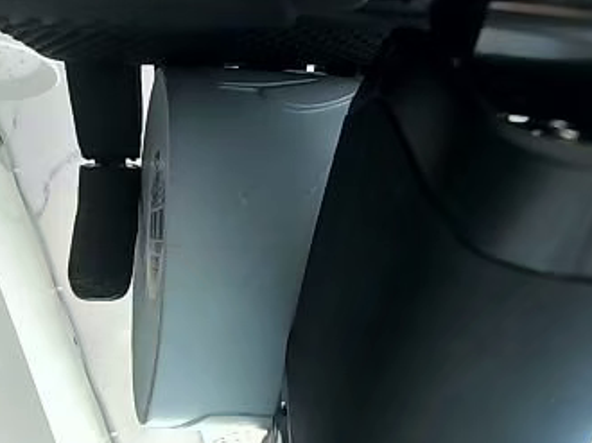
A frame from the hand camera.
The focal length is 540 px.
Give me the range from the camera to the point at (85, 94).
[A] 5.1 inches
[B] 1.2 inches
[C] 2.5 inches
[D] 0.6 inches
A

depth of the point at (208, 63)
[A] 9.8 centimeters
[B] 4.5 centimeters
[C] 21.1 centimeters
A

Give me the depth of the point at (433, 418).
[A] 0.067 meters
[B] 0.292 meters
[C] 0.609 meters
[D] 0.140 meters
A

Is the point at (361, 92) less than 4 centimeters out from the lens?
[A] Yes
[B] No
B

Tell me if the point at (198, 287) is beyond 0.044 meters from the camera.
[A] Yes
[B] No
A

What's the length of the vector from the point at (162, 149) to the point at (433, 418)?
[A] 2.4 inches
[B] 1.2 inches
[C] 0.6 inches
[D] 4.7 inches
A

